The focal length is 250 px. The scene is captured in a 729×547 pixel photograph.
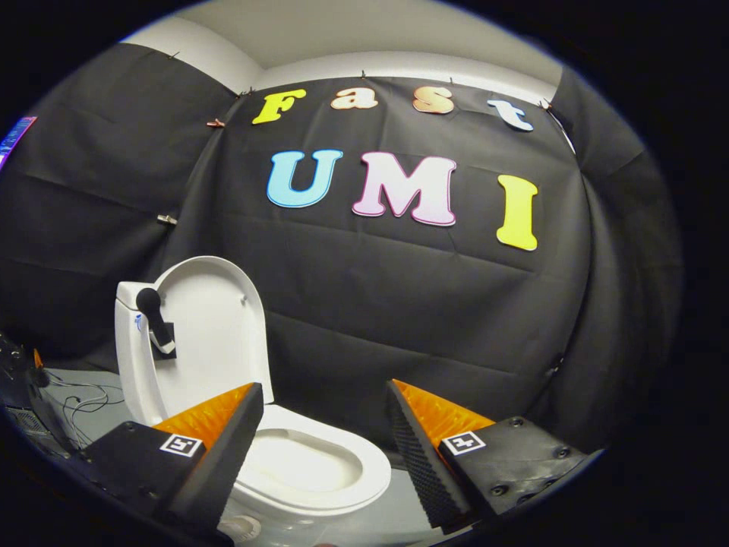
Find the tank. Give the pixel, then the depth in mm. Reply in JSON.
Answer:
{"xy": [132, 357], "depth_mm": 251}

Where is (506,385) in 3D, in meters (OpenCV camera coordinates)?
(0.490, 0.407, 0.645)

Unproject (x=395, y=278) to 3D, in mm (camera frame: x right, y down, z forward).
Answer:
(99, 17, 793)

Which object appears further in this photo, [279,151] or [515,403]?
[279,151]

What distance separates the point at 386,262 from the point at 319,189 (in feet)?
1.41

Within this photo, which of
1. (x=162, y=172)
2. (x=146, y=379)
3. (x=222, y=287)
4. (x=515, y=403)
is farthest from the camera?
(x=162, y=172)

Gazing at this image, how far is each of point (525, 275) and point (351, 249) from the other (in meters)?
0.60

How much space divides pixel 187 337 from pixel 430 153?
3.409 ft

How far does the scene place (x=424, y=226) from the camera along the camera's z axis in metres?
0.81

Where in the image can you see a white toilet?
[298,467]

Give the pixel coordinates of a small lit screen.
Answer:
[5,152]

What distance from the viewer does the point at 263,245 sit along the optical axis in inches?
36.08

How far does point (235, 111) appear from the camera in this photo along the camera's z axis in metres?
1.20

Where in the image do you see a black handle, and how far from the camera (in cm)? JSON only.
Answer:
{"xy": [155, 317], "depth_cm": 26.3}

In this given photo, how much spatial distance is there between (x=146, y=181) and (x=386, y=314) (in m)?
1.23

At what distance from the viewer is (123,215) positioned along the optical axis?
0.67m

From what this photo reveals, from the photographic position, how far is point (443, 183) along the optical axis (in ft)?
2.71

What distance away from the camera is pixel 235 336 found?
1.730 ft

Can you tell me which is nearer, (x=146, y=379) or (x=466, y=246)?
(x=146, y=379)

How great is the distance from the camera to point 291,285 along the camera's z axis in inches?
33.86

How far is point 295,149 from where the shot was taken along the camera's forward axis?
39.04 inches
